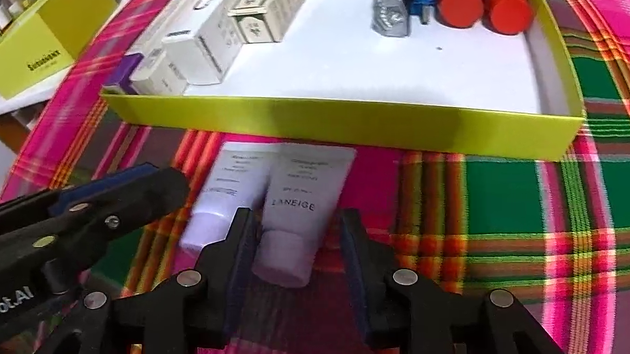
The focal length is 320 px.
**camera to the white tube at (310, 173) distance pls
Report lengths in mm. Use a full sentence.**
The white tube at (310, 173) lies at roughly 143 millimeters from the camera.

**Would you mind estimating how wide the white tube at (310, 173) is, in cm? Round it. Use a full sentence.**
The width across the white tube at (310, 173) works out to 3 centimeters.

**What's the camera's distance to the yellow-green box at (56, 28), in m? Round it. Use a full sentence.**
Along the camera's viewing axis, the yellow-green box at (56, 28) is 0.32 meters out.

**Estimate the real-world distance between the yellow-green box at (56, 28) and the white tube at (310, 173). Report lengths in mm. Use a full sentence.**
The straight-line distance between the yellow-green box at (56, 28) and the white tube at (310, 173) is 400 millimeters.

